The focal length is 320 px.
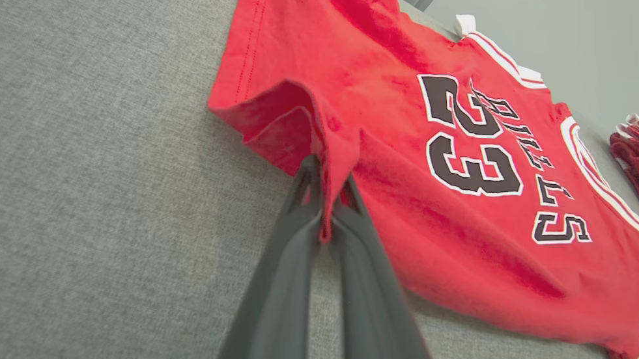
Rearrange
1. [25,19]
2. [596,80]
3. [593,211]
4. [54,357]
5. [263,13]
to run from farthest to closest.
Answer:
1. [596,80]
2. [593,211]
3. [263,13]
4. [25,19]
5. [54,357]

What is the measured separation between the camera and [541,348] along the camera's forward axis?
186mm

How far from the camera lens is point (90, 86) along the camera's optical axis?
126mm

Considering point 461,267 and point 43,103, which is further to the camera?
point 461,267

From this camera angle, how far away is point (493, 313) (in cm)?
16.1

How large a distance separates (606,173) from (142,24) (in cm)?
48.6

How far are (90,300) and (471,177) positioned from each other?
0.677 feet

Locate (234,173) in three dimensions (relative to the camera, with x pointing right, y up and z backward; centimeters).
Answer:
(-3.8, 0.3, -14.1)

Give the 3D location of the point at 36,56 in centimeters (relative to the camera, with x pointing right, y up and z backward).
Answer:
(-11.8, 5.1, -12.0)

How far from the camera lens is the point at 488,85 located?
29.7 cm

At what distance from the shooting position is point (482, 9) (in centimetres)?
66.0

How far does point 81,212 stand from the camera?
110 millimetres

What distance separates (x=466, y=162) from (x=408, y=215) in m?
0.092

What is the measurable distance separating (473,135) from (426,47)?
85 millimetres

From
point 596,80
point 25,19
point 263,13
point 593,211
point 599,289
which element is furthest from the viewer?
point 596,80

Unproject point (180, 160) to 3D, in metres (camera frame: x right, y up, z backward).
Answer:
(-0.059, 0.008, -0.132)

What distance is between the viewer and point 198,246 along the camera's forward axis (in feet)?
0.407

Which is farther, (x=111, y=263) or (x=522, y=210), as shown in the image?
(x=522, y=210)

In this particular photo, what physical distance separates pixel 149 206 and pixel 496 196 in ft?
0.661

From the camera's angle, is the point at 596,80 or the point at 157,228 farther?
the point at 596,80

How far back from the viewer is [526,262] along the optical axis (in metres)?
0.169

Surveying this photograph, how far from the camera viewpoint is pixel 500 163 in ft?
0.736

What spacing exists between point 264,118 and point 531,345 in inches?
7.65
